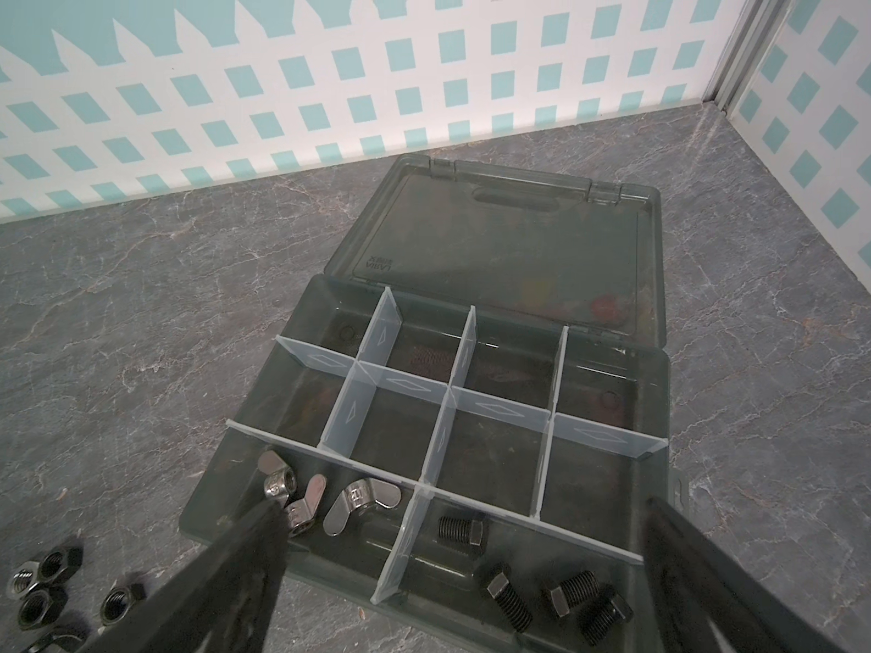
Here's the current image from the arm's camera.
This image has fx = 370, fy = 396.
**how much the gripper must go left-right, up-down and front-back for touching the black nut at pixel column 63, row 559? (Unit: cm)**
Left: 29.3cm, down: 17.9cm, forward: 10.3cm

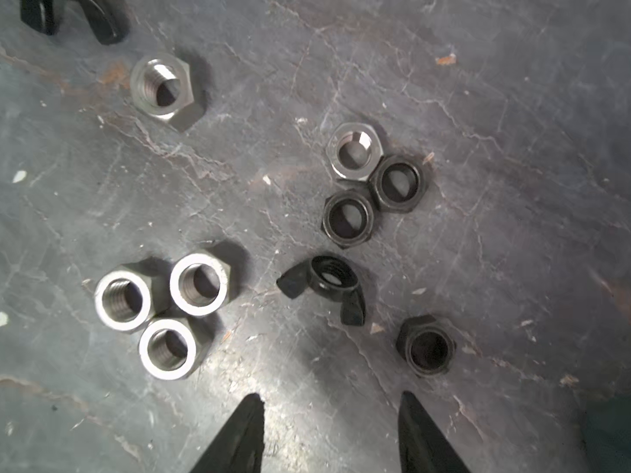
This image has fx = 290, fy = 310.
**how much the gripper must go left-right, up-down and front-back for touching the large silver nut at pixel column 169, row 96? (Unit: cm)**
Left: 7.1cm, up: 8.8cm, forward: 7.6cm

